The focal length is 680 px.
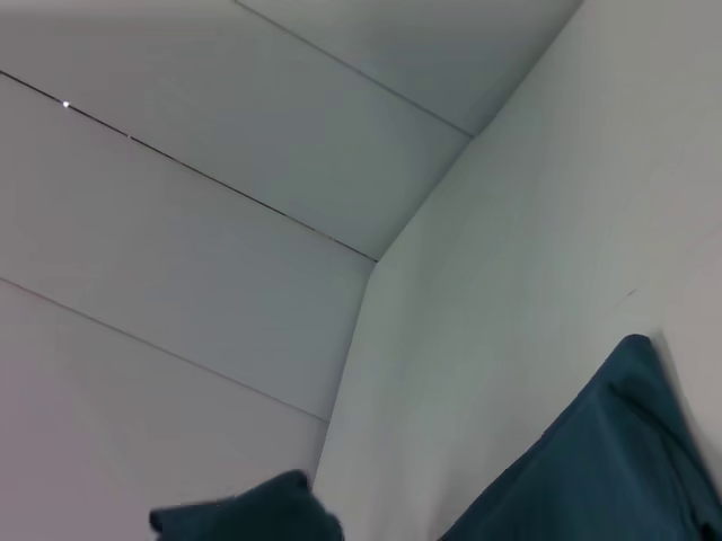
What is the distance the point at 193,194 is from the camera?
1334mm

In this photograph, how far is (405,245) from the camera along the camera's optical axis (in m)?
1.288

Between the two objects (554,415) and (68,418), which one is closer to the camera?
(554,415)

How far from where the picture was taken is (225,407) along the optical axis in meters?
1.148

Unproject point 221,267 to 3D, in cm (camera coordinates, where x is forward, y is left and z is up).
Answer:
(128.6, 27.5, 1.1)

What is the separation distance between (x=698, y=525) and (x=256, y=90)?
1.016 metres

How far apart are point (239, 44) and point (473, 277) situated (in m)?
0.583

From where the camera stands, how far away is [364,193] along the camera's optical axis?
4.347ft

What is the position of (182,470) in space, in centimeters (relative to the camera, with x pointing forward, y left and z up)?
(105.7, 28.5, -30.3)

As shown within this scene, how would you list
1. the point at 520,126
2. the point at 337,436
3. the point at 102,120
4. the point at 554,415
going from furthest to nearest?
1. the point at 102,120
2. the point at 337,436
3. the point at 520,126
4. the point at 554,415

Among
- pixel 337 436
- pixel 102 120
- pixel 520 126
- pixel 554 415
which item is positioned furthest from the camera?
pixel 102 120

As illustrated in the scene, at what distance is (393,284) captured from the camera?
1238mm

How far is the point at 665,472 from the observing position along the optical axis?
395 mm

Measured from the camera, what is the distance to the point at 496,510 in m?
0.518

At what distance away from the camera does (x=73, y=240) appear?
118.1 centimetres

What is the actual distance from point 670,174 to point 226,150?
3.046ft

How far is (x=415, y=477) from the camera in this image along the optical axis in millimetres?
734

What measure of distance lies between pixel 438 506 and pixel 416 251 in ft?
1.964

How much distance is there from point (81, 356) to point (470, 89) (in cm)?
75.3

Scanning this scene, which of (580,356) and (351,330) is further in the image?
(351,330)

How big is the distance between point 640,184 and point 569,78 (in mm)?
345

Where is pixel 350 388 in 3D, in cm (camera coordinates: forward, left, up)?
(118.1, 3.0, -19.9)

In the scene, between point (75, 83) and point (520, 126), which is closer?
point (520, 126)
